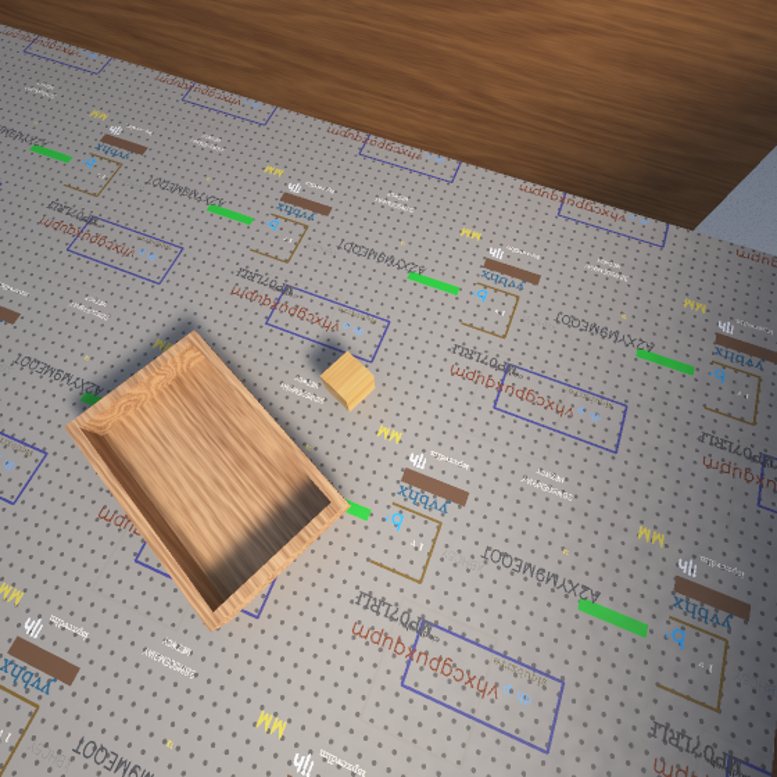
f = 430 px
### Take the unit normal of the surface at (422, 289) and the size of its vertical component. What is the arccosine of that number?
0°

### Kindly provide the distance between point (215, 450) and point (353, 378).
12 cm

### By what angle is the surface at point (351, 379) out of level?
0°

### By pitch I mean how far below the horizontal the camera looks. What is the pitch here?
71°

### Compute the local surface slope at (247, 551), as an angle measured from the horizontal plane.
0°

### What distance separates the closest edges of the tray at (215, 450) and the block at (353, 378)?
4 cm

